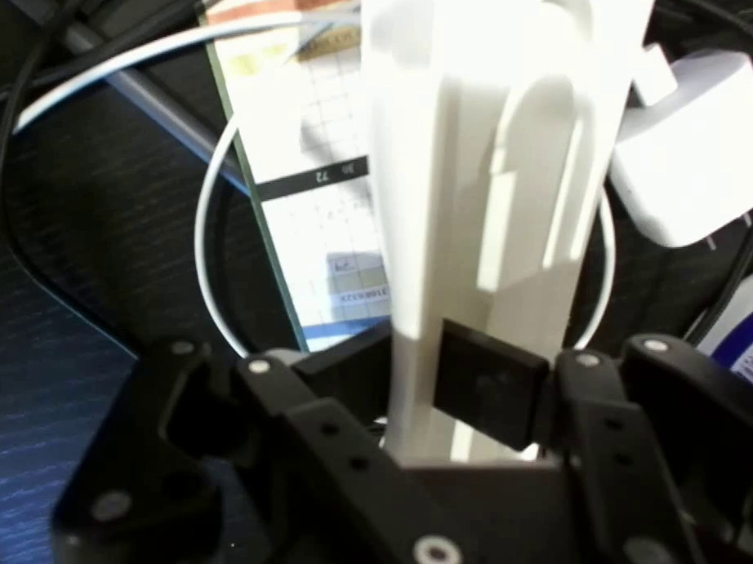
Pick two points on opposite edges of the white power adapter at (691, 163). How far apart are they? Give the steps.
True span ≈ 5.9 cm
Edge pixels: (671, 247), (719, 50)
Span in the image = sqrt((719 - 671)^2 + (247 - 50)^2) = 203 px
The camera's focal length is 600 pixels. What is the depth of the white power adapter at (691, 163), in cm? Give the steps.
Depth = focal length * true span / span in the image = 600 * 5.9 / 203 = 17.4 cm
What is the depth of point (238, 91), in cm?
18.1
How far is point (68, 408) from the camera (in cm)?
23.5
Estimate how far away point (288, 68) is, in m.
0.178
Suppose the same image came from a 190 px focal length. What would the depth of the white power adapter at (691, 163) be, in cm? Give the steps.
Depth = focal length * true span / span in the image = 190 * 5.9 / 203 = 5.5 cm
